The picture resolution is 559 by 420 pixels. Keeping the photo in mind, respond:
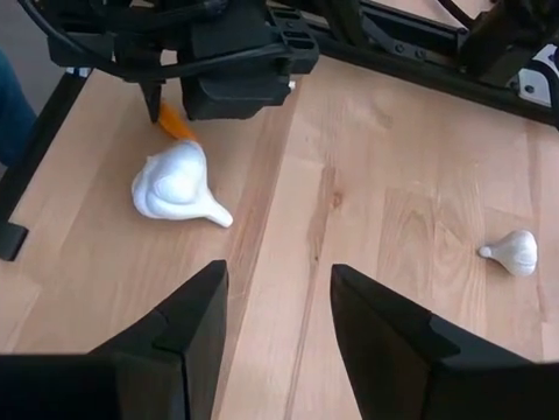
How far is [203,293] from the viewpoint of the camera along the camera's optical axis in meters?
0.081

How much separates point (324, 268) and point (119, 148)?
0.622 ft

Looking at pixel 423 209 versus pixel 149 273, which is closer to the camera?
pixel 149 273

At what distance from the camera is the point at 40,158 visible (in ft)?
0.917

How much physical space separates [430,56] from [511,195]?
15.4 cm

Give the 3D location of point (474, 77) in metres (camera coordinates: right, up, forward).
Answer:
(0.189, 0.129, 0.387)

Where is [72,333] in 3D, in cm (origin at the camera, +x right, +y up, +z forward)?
(-13.7, -8.2, 23.9)

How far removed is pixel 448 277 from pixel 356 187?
0.103 m

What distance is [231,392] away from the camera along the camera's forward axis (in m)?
0.248

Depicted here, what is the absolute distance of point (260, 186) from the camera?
313 mm

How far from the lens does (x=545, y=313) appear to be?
1.068 ft

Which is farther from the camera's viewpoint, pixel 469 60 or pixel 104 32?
pixel 469 60

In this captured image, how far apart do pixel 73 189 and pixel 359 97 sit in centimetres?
26.9

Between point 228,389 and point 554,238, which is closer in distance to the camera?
point 228,389

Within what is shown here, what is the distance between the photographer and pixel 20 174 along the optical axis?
0.271 metres

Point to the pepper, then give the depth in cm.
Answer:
[174,120], 31.3 cm

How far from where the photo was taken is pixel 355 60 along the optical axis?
1.263ft

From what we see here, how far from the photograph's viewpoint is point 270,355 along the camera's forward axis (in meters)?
0.263
